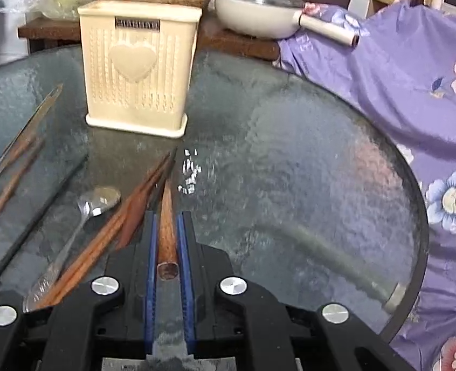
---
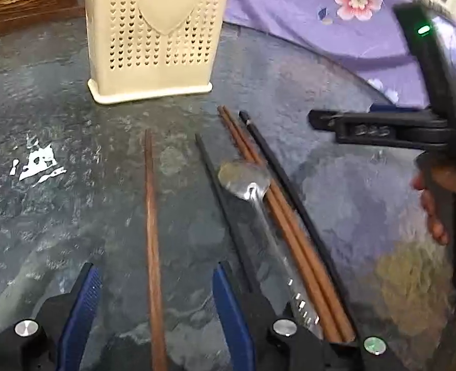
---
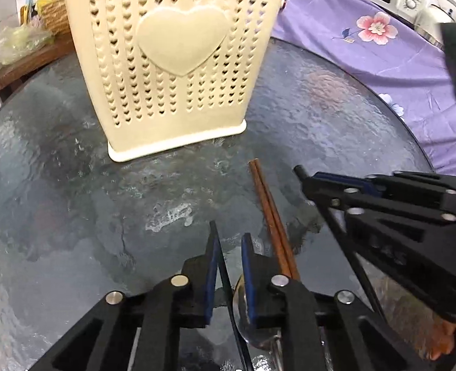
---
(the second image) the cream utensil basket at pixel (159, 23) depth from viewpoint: 26.2cm.
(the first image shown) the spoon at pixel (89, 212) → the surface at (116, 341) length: 23.5cm.
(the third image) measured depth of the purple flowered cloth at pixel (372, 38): 51.0cm.
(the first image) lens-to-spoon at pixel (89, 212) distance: 28.2cm.
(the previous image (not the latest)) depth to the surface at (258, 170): 24.4cm.
